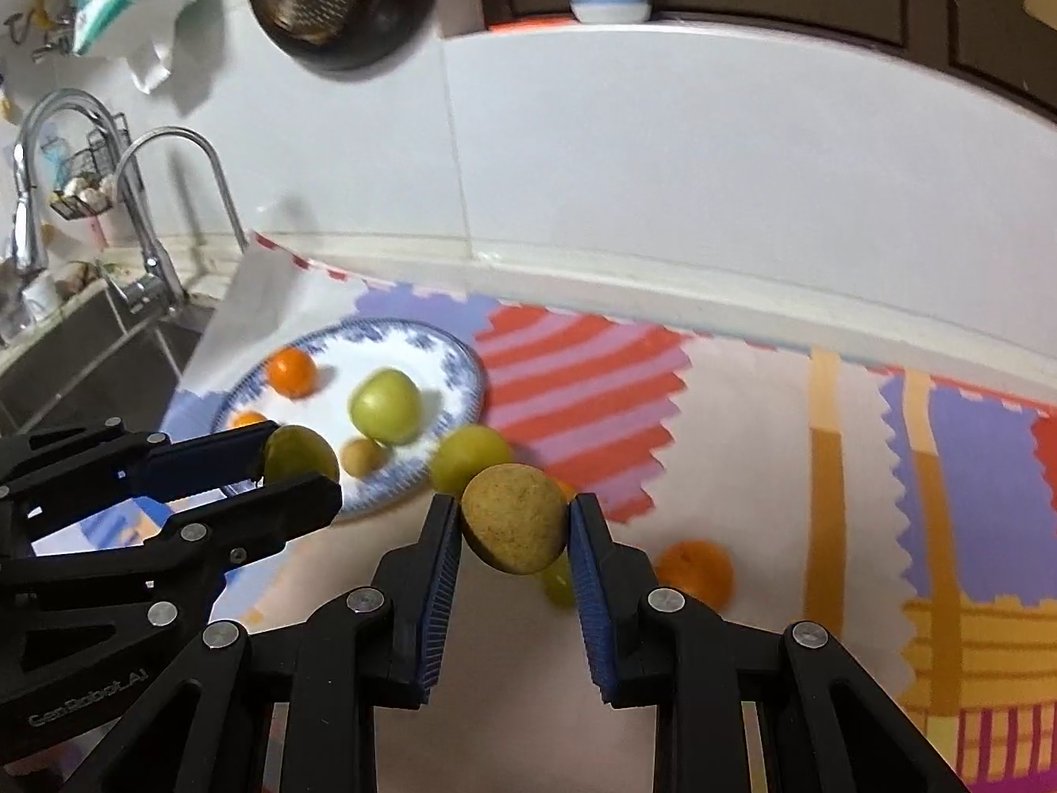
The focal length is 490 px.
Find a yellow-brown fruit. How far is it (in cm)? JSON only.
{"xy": [516, 519], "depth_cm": 10.7}
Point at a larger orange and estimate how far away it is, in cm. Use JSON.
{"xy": [697, 571], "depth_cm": 19.6}
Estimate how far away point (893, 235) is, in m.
0.265
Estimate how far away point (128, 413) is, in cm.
43.1
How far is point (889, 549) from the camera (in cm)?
21.1
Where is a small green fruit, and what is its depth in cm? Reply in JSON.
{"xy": [557, 585], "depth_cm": 21.7}
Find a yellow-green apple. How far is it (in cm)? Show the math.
Location: (470, 458)
Edge pixels: (430, 482), (500, 435)
Size in pixels = √((500 - 430)² + (482 - 435)²) = 84 px
Actual size ≈ 4.6 cm
Depth = focal length × actual size / size in pixels = 490 × 4.6 / 84 = 26.8 cm
